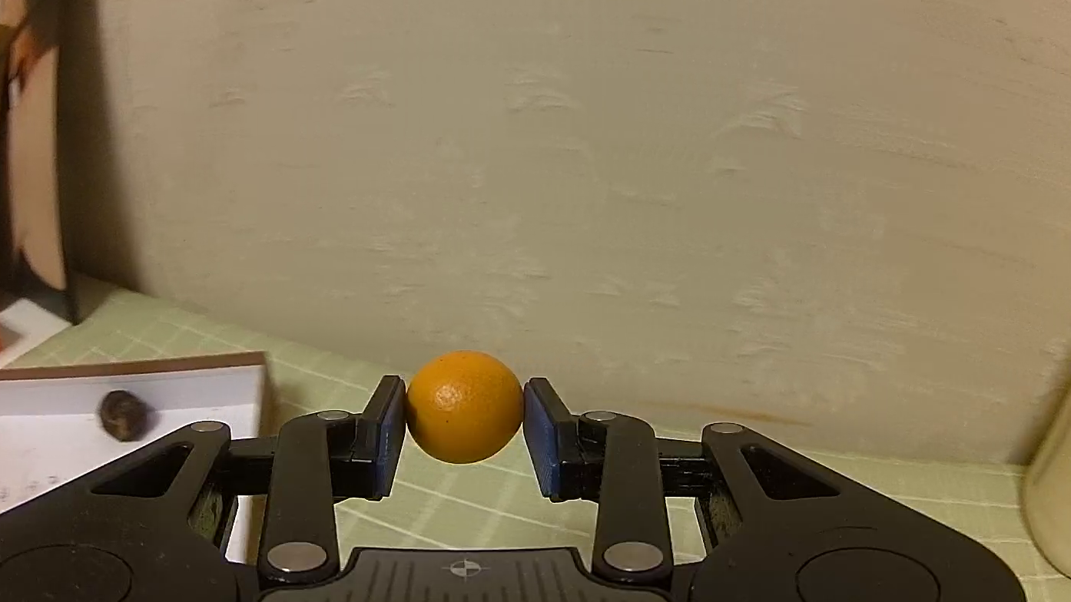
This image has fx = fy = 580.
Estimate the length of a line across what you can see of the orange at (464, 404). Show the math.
Actual size ≈ 2.8 cm
Opposite edges: (464, 351), (464, 462)
Size in the image = 462 - 351 = 111 px
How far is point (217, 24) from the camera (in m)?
0.42
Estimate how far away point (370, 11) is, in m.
0.36
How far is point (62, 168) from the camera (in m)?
0.47
